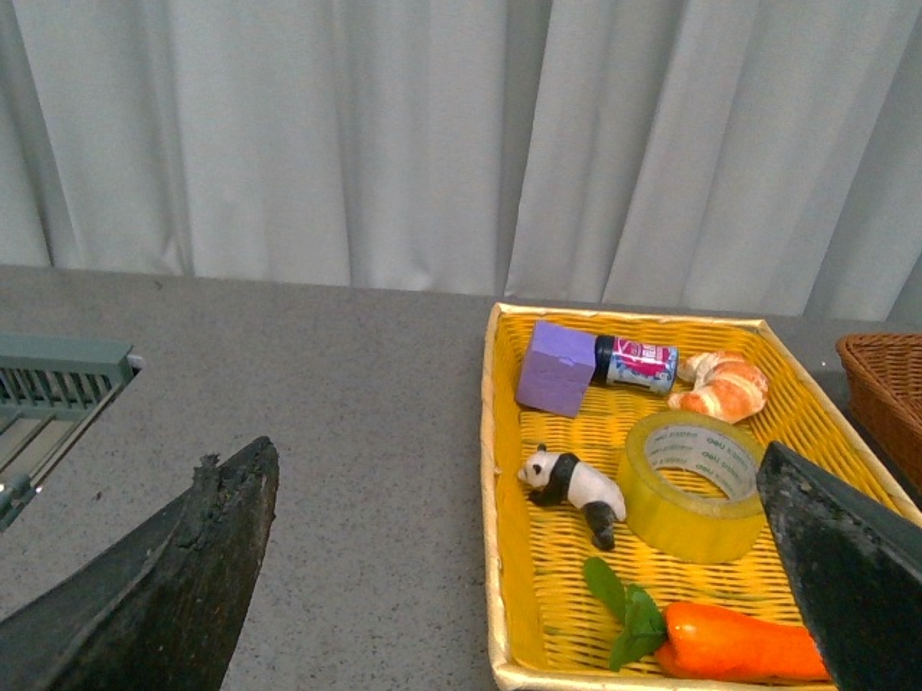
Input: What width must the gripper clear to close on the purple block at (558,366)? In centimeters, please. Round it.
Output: Just about 6 centimeters.
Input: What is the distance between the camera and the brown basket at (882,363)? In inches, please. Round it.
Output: Roughly 23 inches from the viewpoint.
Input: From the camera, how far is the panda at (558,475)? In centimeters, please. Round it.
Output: 43 centimeters.
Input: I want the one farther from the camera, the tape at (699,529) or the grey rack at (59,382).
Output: The grey rack, by depth.
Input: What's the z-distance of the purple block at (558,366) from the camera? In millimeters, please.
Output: I'd estimate 509 millimeters.
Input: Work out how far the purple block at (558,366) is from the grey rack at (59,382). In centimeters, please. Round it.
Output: I'd say 51 centimeters.
